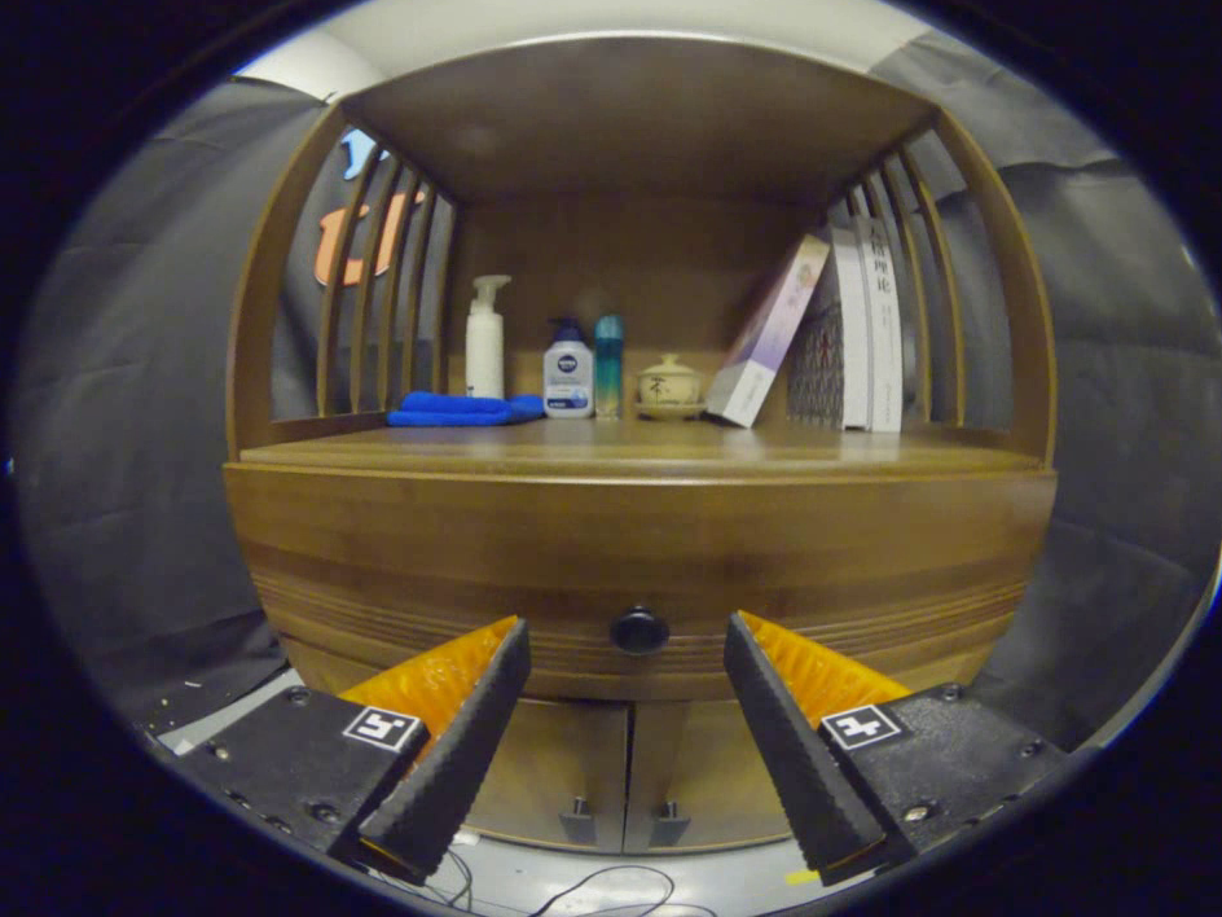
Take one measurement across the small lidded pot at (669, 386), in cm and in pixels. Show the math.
Physical span ≈ 7.3 cm
Edges: (637, 385), (703, 388)
Span in the image = sqrt((703 - 637)^2 + (388 - 385)^2) = 66 px
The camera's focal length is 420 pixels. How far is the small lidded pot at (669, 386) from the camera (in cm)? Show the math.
Depth = focal length * physical span / span in the image = 420 * 7.3 / 66 = 46.5 cm
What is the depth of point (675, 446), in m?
0.25
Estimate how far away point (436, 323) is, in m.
0.49
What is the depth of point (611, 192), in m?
0.47
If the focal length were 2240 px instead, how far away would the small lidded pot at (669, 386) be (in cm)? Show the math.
Depth = focal length * physical span / span in the image = 2240 * 7.3 / 66 = 247.8 cm
